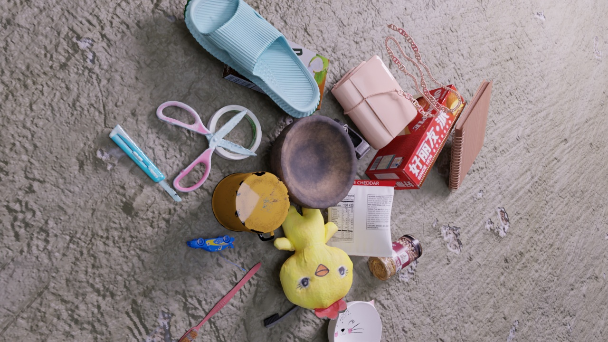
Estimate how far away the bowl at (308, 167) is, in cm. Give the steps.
Endpoints: (313, 114), (313, 208)
Physical size ≈ 16.5 cm
Size in the image = 208 - 114 = 94 px
Focal length ≈ 440 px
Distance = focal length * physical size / size in the image = 440 * 16.5 / 94 = 77.2 cm
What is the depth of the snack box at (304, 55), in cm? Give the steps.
Endpoints: (224, 65), (322, 96)
Physical size ≈ 18.6 cm
Size in the image = sqrt((322 - 224)^2 + (96 - 65)^2) = 103 px
Distance = focal length * physical size / size in the image = 440 * 18.6 / 103 = 79.5 cm
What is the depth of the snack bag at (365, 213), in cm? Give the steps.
Endpoints: (359, 179), (359, 256)
Physical size ≈ 14.5 cm
Size in the image = 256 - 179 = 77 px
Distance = focal length * physical size / size in the image = 440 * 14.5 / 77 = 82.9 cm
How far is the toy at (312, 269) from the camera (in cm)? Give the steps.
Endpoints: (305, 208), (323, 318)
Physical size ≈ 19.8 cm
Size in the image = sqrt((323 - 305)^2 + (318 - 208)^2) = 111 px
Distance = focal length * physical size / size in the image = 440 * 19.8 / 111 = 78.5 cm
